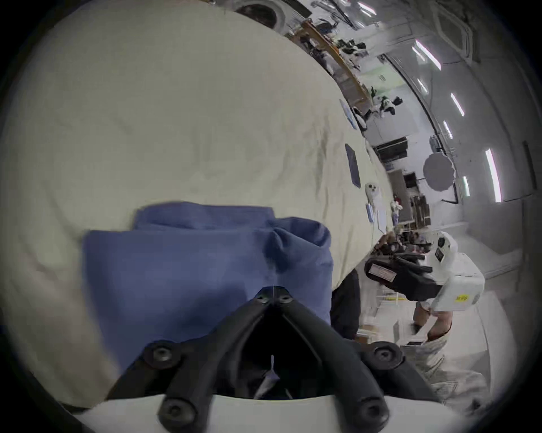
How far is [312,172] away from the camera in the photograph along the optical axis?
330mm

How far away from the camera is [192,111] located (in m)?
0.17

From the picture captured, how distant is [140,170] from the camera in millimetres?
122

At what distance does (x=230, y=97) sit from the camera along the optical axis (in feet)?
0.71

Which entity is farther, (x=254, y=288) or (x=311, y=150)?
(x=311, y=150)

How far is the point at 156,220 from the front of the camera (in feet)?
0.42

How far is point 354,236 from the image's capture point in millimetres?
429

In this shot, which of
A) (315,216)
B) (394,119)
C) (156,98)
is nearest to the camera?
(156,98)

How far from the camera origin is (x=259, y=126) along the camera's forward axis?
248mm

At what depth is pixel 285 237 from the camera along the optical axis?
0.19 m

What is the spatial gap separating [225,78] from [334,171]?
345mm

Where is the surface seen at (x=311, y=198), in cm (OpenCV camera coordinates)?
(8.0, -3.7, 31.1)

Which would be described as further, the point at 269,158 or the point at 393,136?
the point at 393,136

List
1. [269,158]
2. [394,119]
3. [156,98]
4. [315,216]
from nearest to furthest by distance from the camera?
[156,98] < [269,158] < [315,216] < [394,119]

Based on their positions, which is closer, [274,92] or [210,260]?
[210,260]

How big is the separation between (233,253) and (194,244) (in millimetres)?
45

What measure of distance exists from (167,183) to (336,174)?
16.15 inches

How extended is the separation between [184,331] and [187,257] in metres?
0.08

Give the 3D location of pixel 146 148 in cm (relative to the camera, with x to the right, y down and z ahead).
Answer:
(-13.3, -7.3, 12.7)

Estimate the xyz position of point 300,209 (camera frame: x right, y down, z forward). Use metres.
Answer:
(0.052, -0.013, 0.282)

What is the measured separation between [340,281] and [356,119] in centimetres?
417.0

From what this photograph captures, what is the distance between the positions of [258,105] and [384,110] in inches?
169.48

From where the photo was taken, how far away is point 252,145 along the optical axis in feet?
0.76
